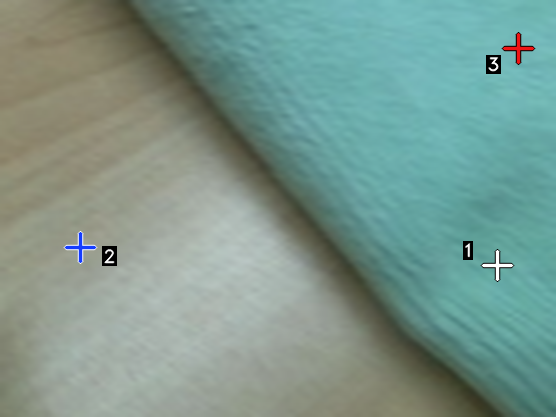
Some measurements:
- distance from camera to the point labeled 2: 0.128 m
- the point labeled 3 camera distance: 0.136 m
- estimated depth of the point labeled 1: 0.123 m
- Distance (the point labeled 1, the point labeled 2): 0.067 m
